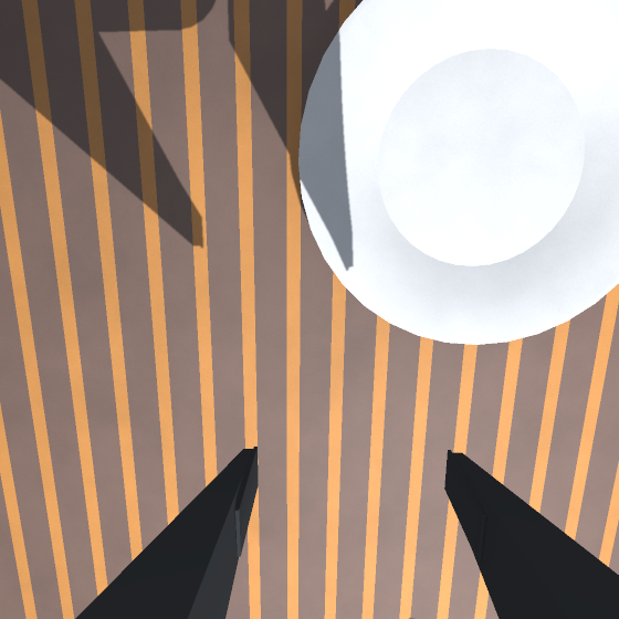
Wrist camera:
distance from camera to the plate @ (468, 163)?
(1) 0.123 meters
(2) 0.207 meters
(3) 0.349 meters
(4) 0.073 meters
2
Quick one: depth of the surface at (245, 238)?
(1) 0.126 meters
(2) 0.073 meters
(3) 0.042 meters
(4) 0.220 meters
4
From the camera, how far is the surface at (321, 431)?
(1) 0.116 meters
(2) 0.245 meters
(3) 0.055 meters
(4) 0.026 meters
2
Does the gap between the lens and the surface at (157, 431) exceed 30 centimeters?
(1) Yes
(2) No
2
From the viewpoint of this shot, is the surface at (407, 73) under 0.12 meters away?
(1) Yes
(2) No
2
